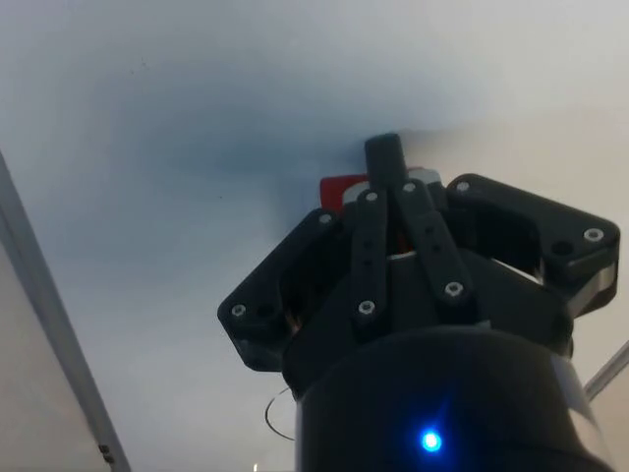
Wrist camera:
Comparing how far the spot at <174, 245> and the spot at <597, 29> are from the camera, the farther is the spot at <174, 245>.
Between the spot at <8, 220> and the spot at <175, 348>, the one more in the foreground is the spot at <8, 220>.
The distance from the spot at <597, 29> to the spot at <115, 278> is 0.254 metres.
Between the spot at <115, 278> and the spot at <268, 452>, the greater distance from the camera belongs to the spot at <268, 452>.
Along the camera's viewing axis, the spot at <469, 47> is 0.223 metres out.
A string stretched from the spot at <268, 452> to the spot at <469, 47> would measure 0.412 metres.
